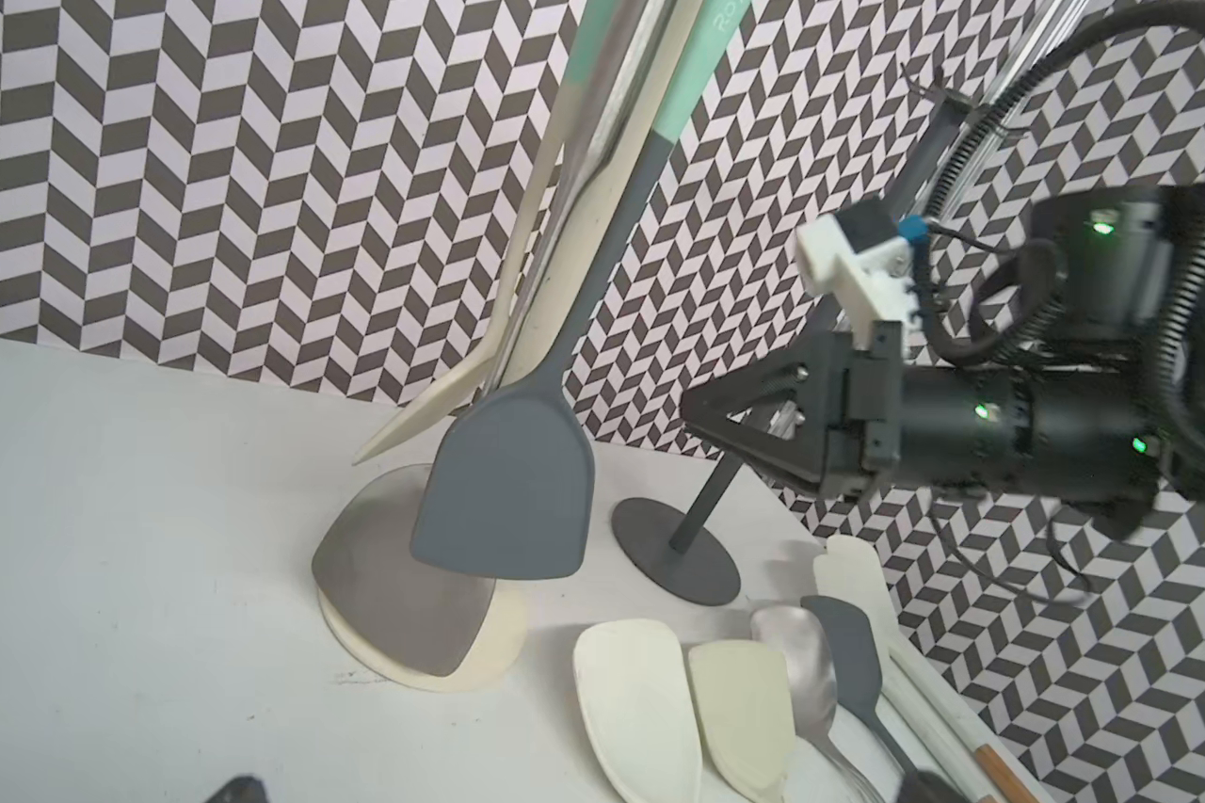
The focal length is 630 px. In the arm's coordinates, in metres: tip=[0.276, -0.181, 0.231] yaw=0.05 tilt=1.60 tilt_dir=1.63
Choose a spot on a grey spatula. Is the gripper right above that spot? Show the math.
Grey spatula: at (505, 496)
Spot straight below the gripper: below the picture
Gap right in the picture ≈ 0.020 m
Gap up in the picture ≈ 0.217 m
Picture right, in the arm's axes = (cos(yaw), sin(yaw)) = (cos(0.05), sin(0.05)) = (0.999, 0.050)
Picture up, in the arm's axes = (-sin(yaw), cos(yaw)) = (-0.050, 0.999)
Move = gap right * picture right + gap up * picture up = 0.020 * (0.999, 0.050) + 0.217 * (-0.050, 0.999) = (0.009, 0.218) m
Target = tip + move = (0.276, -0.181) + (0.009, 0.218) = (0.285, 0.037) m
Distance to move = sqrt(0.009^2 + 0.218^2) = 0.218 m
Lined up (within 0.02 m)? 0.218 >= 0.02, so no
